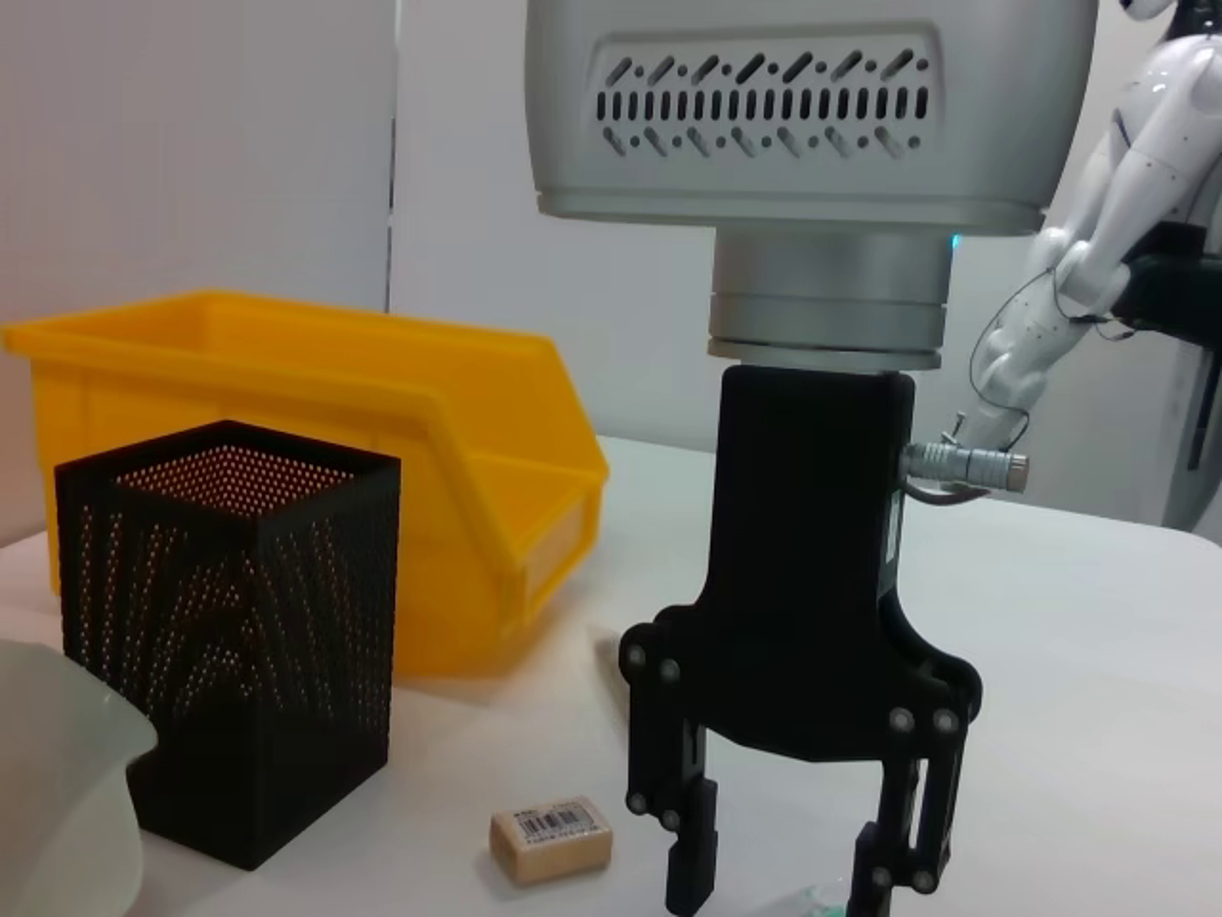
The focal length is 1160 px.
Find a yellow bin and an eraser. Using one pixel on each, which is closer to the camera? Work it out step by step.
Yellow bin: pixel (478, 409), depth ≈ 55.0 cm
Eraser: pixel (562, 839), depth ≈ 34.5 cm
Compare the depths: 34.5 < 55.0
Answer: eraser
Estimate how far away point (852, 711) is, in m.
0.239
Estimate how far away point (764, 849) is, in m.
0.371
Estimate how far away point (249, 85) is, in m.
0.677
